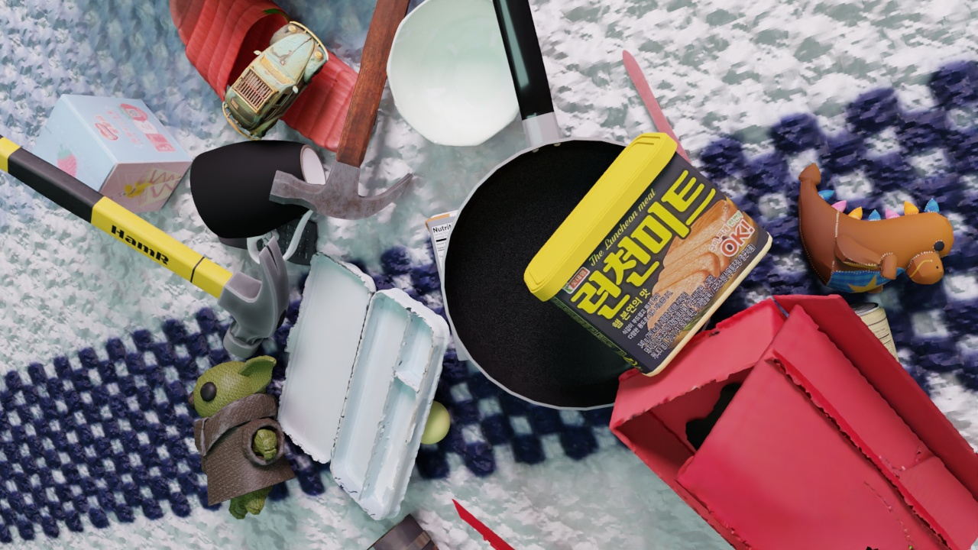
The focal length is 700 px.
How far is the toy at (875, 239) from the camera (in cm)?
48.4
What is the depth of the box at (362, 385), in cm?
66.0
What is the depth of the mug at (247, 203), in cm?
65.2
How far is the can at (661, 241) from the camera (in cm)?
47.3
